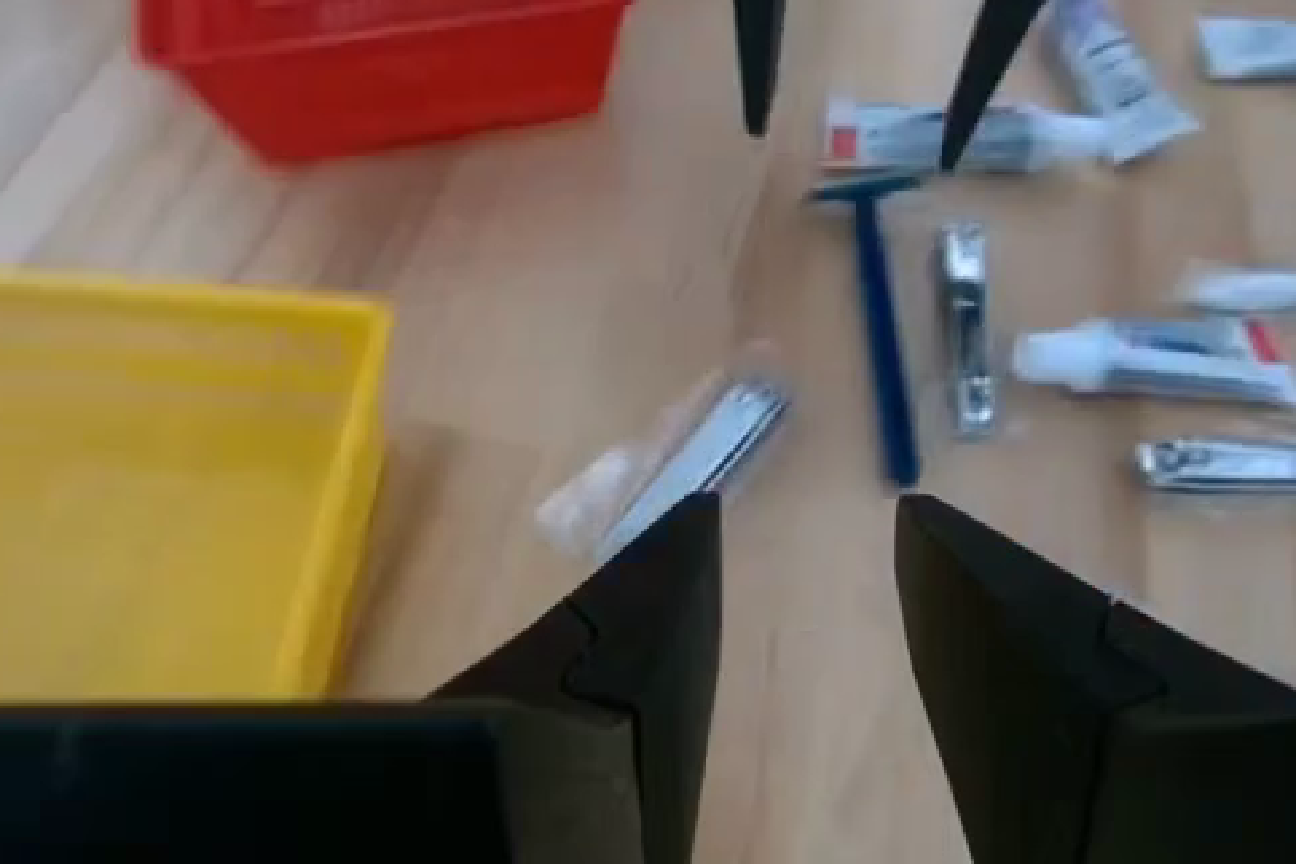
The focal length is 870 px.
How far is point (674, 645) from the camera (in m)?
0.073
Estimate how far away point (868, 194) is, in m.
0.317
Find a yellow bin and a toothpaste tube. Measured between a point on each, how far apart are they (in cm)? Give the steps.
Yellow bin: pixel (127, 430), depth ≈ 24.8 cm
Toothpaste tube: pixel (1093, 46), depth ≈ 34.7 cm
Gap across the image ≈ 35.2 cm
Depth gap = 34.7 - 24.8 = 9.9 cm
Distance = √(gap across the image² + depth gap²) = √(35.2² + 9.9²) = 36.6 cm
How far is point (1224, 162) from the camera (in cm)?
34.8
